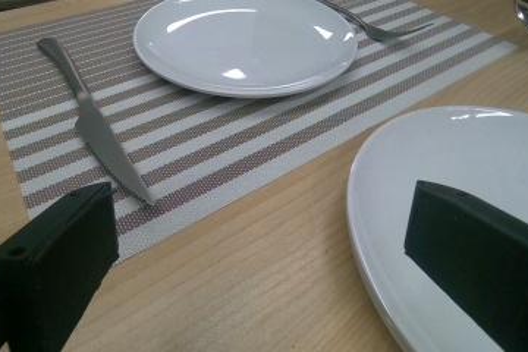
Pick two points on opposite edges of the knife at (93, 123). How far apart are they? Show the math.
Actual size: about 2.1 cm
Endpoints: (78, 133), (104, 117)
Size in pixels = sqrt((104 - 78)^2 + (133 - 117)^2) = 31 px
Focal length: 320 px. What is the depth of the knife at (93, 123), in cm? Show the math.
Distance from the camera = focal length * actual size / size in pixels = 320 * 2.1 / 31 = 21.7 cm
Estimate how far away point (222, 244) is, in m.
0.17
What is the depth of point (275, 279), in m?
0.16
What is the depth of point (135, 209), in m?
0.18
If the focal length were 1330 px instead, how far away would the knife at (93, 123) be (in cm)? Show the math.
Distance from the camera = focal length * actual size / size in pixels = 1330 * 2.1 / 31 = 90.1 cm
